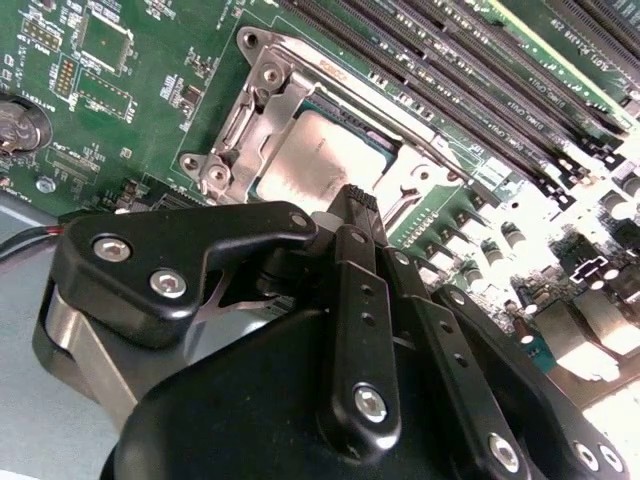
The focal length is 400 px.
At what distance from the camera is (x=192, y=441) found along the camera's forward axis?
0.175 feet

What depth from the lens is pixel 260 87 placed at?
143mm

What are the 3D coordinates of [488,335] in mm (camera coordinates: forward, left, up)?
(109, -47, -27)

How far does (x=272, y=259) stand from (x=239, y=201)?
6.7 cm

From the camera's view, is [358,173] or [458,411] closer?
[458,411]

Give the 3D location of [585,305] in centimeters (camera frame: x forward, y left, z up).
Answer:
(18.9, -12.9, -3.3)

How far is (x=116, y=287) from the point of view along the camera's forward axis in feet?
0.224

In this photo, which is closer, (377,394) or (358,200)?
(377,394)

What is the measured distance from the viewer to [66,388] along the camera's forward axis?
0.141 m

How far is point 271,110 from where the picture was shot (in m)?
0.145

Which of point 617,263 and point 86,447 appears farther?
point 617,263

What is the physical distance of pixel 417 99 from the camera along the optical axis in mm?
144

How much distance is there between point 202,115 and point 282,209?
0.213 ft

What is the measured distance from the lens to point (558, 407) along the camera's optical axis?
8.8 cm

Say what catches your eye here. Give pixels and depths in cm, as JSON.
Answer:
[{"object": "cpu cover", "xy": [400, 195], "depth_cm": 16.4}, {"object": "fragile cpu", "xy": [320, 154], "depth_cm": 15.3}]

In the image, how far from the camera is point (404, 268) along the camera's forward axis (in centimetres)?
12.2

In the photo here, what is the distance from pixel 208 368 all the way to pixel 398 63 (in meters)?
0.121

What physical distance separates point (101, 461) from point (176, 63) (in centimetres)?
14.2
